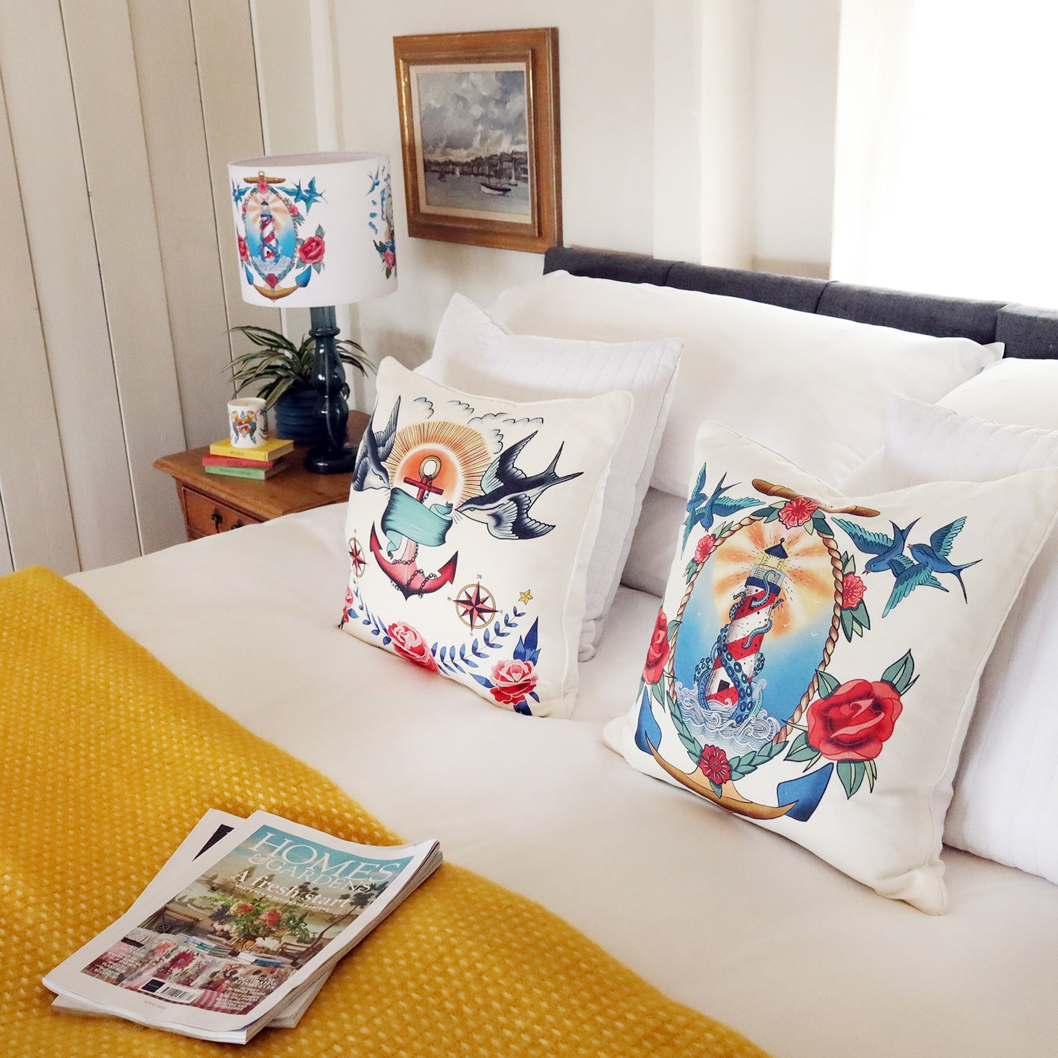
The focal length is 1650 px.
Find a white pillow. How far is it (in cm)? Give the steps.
Position in the image: (755, 365)
Endpoints: (489, 310), (975, 373)
Apparent span = sqrt((975 - 489)^2 + (373 - 310)^2) = 490 px
True span: about 59.8 cm
Depth = focal length * true span / apparent span = 1650 * 59.8 / 490 = 201.4 cm
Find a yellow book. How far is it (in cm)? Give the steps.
Position in the image: (253, 453)
Endpoints: (209, 450), (293, 449)
Apparent span = sqrt((293 - 209)^2 + (450 - 449)^2) = 84 px
True span: about 13.6 cm
Depth = focal length * true span / apparent span = 1650 * 13.6 / 84 = 267.1 cm
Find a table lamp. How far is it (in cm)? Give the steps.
Position in the image: (316, 259)
Endpoints: (307, 154), (338, 472)
Apparent span = sqrt((338 - 307)^2 + (472 - 154)^2) = 320 px
True span: about 48.5 cm
Depth = focal length * true span / apparent span = 1650 * 48.5 / 320 = 250.1 cm
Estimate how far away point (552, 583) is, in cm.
184.5
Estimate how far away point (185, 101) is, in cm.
294.2
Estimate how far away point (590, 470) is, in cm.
185.2
